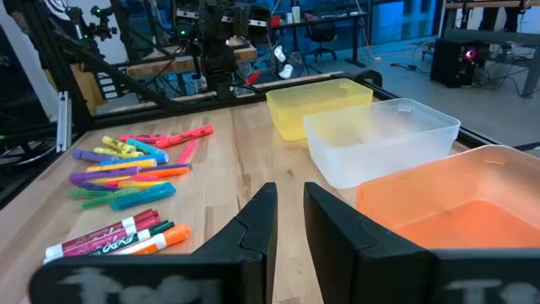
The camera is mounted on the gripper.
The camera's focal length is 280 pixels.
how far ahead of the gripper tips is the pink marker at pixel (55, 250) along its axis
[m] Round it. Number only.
0.15
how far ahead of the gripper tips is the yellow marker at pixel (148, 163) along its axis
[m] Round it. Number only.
0.34
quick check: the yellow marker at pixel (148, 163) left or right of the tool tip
left
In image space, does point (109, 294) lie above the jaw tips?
no
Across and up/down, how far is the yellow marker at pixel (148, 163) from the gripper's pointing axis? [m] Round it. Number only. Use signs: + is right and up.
[-0.22, -0.13]
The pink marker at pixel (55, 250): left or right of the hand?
left
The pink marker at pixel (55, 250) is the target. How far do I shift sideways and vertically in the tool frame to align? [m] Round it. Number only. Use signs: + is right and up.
[-0.25, -0.15]
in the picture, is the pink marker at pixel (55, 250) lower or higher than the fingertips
lower
